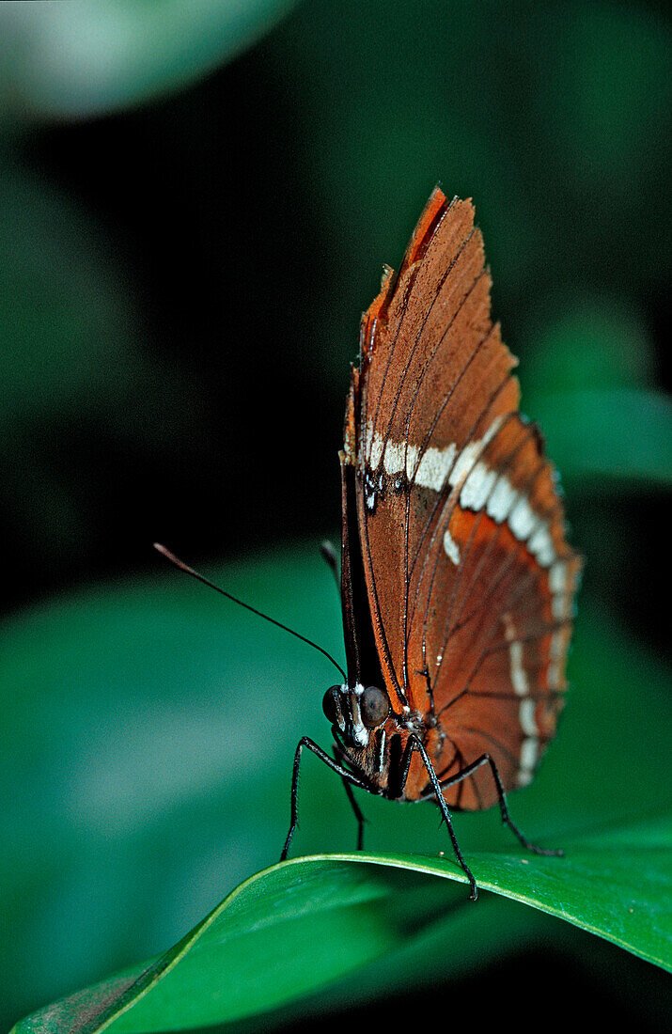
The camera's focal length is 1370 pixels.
1. Pick the nearer of the surface at (668,548) and the butterfly at (446,550).
I'd say the butterfly at (446,550).
2. Less than 0.29 m between the lens and the surface at (304,478)?
Yes.
3. Is the surface at (255,835) at less than 0.05 m from the camera?
No.
4. How far away does the surface at (607,141) sit from the point where this was shot?
About 0.146 m.
